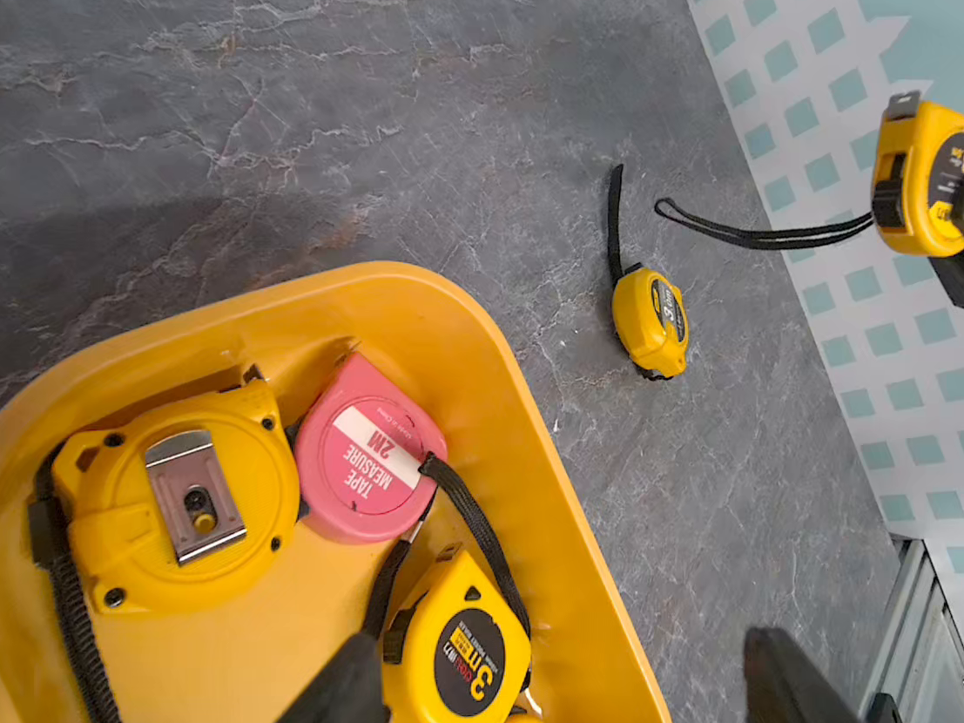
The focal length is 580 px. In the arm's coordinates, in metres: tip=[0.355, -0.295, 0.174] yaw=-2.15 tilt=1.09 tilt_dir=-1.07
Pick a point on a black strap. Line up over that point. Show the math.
Black strap: at (436, 469)
Going straight down, the gripper lands at: (256, 648)
Error right in the image ≈ 0.044 m
Error up in the image ≈ 0.059 m
Image right, in the arm's axes = (cos(yaw), sin(yaw)) = (cos(-2.15), sin(-2.15)) = (-0.547, -0.837)
Image up, in the arm's axes = (-sin(yaw), cos(yaw)) = (0.837, -0.547)
Move = error right × image right + error up × image up = 0.044 × (-0.547, -0.837) + 0.059 × (0.837, -0.547) = (0.025, -0.069) m
New position = tip + move = (0.355, -0.295) + (0.025, -0.069) = (0.380, -0.364) m
Length of the move = √(0.025² + (-0.069)²) = 0.073 m
Lined up before moving (within 0.02 m)? 0.073 ≥ 0.02, so no
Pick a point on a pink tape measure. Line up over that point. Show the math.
Pink tape measure: at (367, 435)
Going straight down, the gripper lands at: (256, 648)
Error right in the image ≈ 0.019 m
Error up in the image ≈ 0.069 m
Image right, in the arm's axes = (cos(yaw), sin(yaw)) = (cos(-2.15), sin(-2.15)) = (-0.547, -0.837)
Image up, in the arm's axes = (-sin(yaw), cos(yaw)) = (0.837, -0.547)
Move = error right × image right + error up × image up = 0.019 × (-0.547, -0.837) + 0.069 × (0.837, -0.547) = (0.047, -0.054) m
New position = tip + move = (0.355, -0.295) + (0.047, -0.054) = (0.402, -0.349) m
Length of the move = √(0.047² + (-0.054)²) = 0.072 m
Lined up before moving (within 0.02 m)? 0.072 ≥ 0.02, so no
